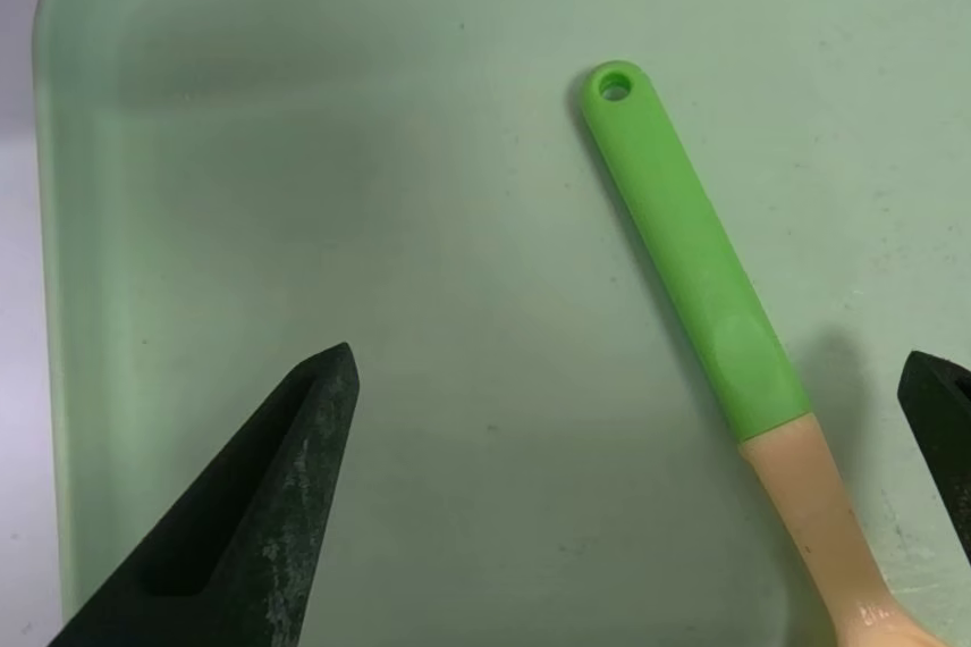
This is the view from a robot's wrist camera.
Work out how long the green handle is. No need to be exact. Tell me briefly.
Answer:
Best guess, 8 cm.
